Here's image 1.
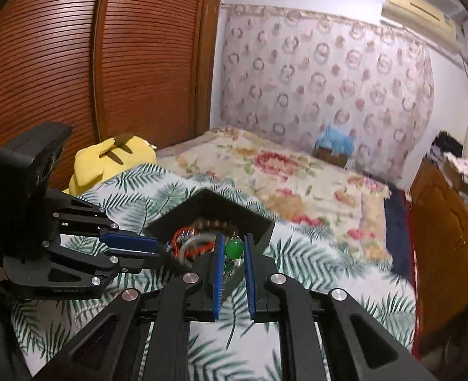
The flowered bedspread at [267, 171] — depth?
Approximately 107.9 cm
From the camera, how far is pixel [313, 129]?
Approximately 184.5 cm
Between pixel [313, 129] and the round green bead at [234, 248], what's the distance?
Approximately 201.6 cm
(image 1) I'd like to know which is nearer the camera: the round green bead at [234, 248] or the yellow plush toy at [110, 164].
The round green bead
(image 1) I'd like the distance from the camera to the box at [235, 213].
Approximately 29.4 cm
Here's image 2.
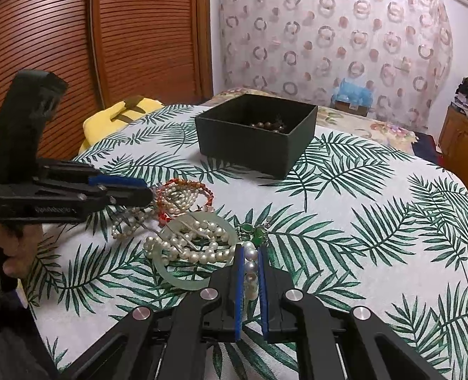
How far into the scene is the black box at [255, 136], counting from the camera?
Approximately 23.2 cm
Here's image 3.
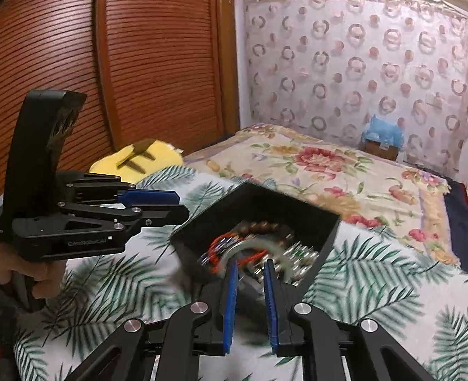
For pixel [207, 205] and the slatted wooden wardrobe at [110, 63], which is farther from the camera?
The slatted wooden wardrobe at [110, 63]
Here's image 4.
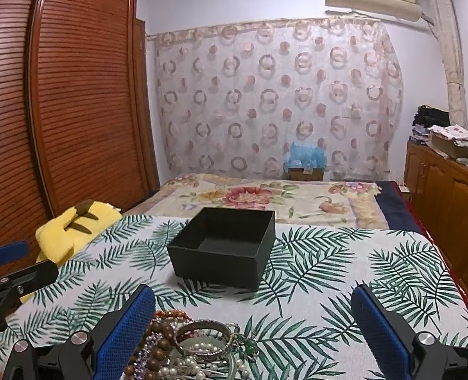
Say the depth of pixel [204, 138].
Approximately 230.5 cm
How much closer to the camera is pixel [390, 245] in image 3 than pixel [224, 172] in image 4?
215.0 cm
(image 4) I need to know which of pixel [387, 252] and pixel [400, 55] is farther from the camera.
Pixel [400, 55]
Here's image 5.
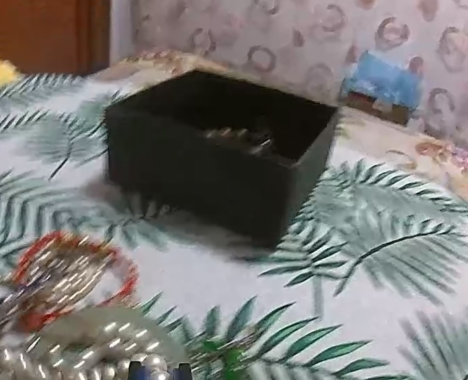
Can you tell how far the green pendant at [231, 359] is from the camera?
Approximately 17.2 cm
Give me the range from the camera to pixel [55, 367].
Approximately 13.8 cm
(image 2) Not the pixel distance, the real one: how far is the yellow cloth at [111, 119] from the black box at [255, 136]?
Approximately 66.8 cm
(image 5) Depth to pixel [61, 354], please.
Approximately 14.5 cm
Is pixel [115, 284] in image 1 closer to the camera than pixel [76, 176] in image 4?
Yes
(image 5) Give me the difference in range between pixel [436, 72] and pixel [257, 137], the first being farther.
Approximately 152.7 cm
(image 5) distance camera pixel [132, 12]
Approximately 225.1 cm
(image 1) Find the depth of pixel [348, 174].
Approximately 112.7 cm
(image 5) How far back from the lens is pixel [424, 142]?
Approximately 129.9 cm
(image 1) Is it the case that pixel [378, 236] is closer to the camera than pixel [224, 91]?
Yes
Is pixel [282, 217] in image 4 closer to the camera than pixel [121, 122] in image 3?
No
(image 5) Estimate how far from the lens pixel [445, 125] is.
Approximately 193.5 cm
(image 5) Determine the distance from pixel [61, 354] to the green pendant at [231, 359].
Approximately 7.2 cm
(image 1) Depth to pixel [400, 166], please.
Approximately 143.2 cm
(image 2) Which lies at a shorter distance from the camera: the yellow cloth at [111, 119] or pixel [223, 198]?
Pixel [223, 198]
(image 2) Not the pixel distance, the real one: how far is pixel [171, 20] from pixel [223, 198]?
Approximately 125.5 cm
